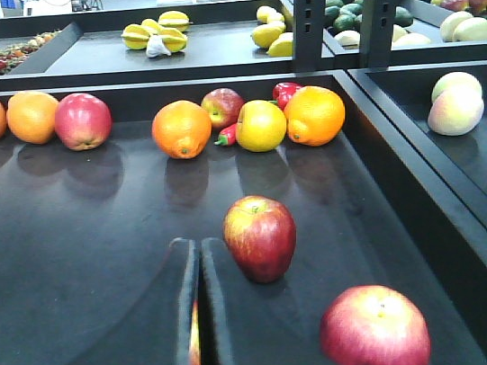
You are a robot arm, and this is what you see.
Q1. Measure the width of the orange at pixel (182, 123) from the image.
A1. 0.092m

Q2. I'm wondering whether the dark red apple at pixel (84, 121) is less wide than 0.05m.
A2. No

